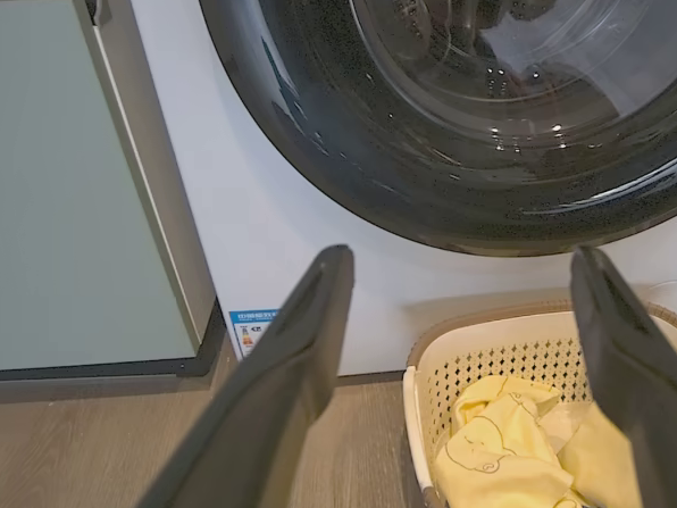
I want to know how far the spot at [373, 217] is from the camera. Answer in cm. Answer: About 48.8cm
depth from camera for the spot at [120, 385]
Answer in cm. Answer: About 78.6cm
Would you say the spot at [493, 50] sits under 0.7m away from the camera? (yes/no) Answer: Yes
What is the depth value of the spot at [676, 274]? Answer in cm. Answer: About 56.8cm
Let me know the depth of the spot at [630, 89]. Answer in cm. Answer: About 42.6cm
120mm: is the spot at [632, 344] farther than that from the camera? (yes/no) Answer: No
